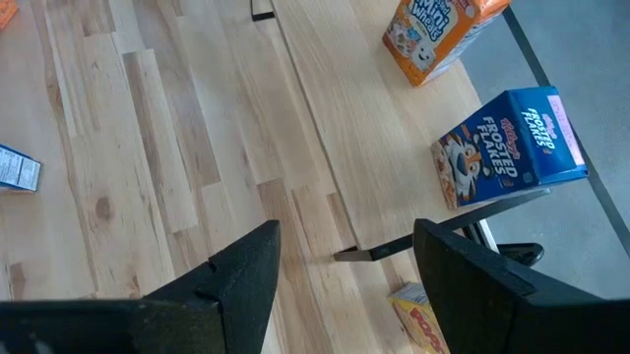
From the viewpoint of someone looking back toward the camera, is the orange-red cardboard cereal box at 436,26 on their left or right? Answer: left
Where should a robot be, right or left of the orange-red cardboard cereal box at 436,26, to push it away from the side edge of the picture it's nearest? Answer: right
